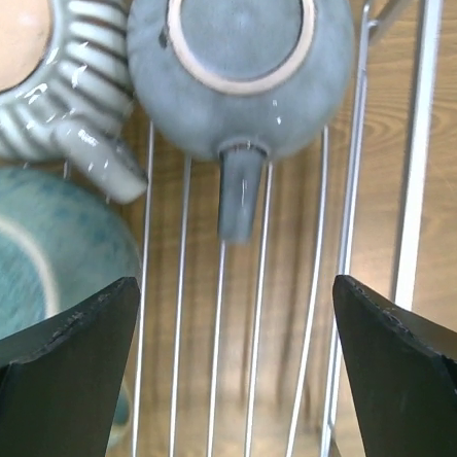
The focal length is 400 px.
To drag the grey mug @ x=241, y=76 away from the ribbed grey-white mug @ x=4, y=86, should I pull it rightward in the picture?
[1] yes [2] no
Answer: 1
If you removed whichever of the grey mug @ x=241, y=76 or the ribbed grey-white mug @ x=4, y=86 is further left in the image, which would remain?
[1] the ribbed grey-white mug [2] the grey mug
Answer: 2
